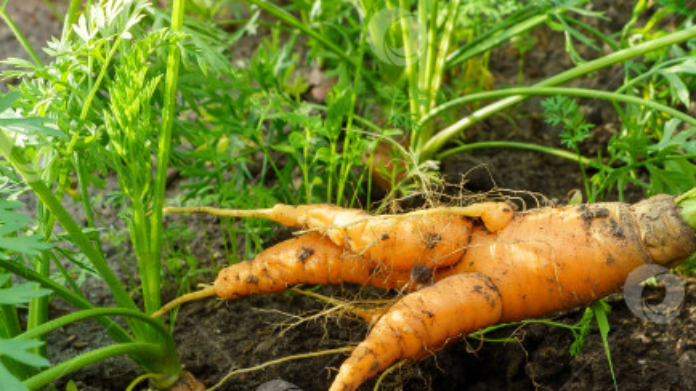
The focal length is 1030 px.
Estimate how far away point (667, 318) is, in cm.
26.1
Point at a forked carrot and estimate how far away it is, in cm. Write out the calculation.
Pixel: (457, 284)
Edges: (217, 294), (688, 226)
Size in the image = sqrt((688 - 217)^2 + (294 - 226)^2) = 476 px
Real size ≈ 11.5 cm
Distance = focal length * real size / size in the image = 1030 * 11.5 / 476 = 24.9 cm
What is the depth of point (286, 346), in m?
0.261
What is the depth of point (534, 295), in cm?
25.1
